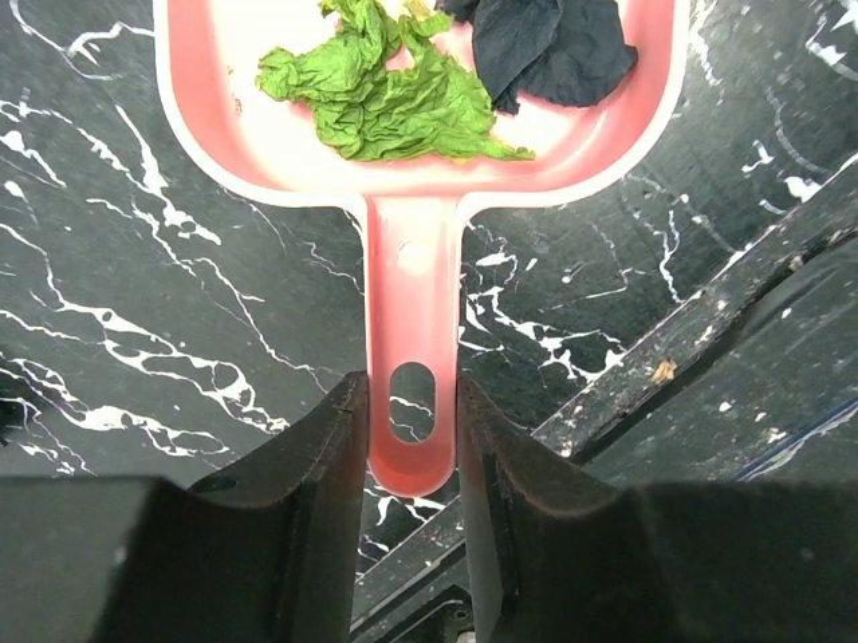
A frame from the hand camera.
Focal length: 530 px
The physical width of the handle comes out to 2cm.
The actual length of the handle is close to 8cm.
Seen from the camera, the handle lies at a depth of 13cm.
Seen from the camera, the pink dustpan lies at a depth of 17cm.
As the crow flies, the handle near 412,240 to the pink dustpan near 255,144 is 7cm.
